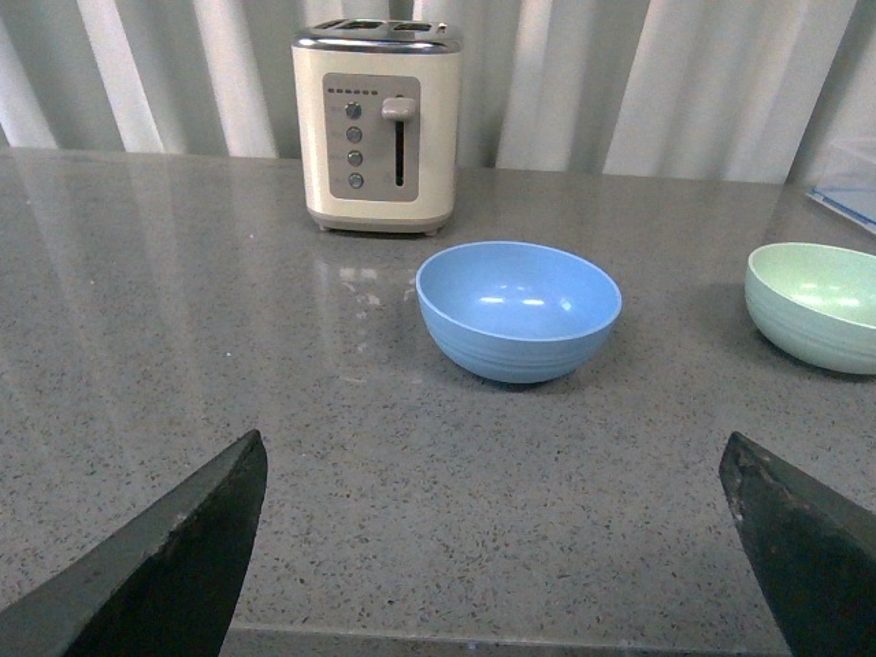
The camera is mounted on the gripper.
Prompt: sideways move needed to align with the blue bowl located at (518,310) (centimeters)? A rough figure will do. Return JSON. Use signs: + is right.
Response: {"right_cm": 5}

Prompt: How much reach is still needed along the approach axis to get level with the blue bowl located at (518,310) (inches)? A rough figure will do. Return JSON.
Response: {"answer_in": 12}

